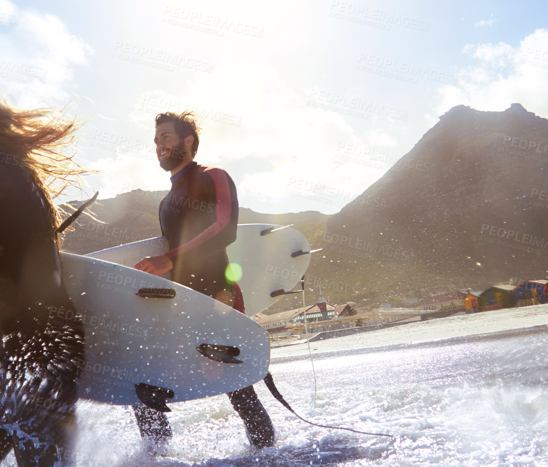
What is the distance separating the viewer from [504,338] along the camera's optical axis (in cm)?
1108

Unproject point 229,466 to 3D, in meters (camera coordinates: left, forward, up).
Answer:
(0.24, 2.23, -1.29)

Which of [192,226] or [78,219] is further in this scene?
[192,226]

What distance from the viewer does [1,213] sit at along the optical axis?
1.61 metres

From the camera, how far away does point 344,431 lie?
2.76 m

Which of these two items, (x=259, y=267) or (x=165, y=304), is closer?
(x=165, y=304)

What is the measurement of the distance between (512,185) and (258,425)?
286ft

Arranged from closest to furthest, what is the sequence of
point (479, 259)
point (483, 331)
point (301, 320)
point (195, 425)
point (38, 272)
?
1. point (38, 272)
2. point (195, 425)
3. point (483, 331)
4. point (301, 320)
5. point (479, 259)

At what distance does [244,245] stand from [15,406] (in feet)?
8.61

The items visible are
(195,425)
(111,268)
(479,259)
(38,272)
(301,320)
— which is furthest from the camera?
(479,259)

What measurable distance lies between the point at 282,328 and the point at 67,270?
45385 mm

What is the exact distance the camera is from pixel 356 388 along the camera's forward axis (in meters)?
4.89

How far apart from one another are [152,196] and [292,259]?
79.5 metres

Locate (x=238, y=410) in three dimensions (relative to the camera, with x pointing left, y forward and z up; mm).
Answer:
(224, 2616, -1154)

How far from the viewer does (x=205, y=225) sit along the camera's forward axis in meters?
2.81

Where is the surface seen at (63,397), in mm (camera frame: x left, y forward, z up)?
(878, 1723, -688)

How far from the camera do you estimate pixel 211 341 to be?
2394 millimetres

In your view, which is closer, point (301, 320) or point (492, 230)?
point (301, 320)

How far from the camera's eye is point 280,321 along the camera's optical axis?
51.4m

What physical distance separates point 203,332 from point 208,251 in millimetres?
539

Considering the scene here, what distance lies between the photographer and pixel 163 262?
254 centimetres

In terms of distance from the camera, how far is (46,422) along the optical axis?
1.59 metres

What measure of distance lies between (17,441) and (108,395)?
79 centimetres
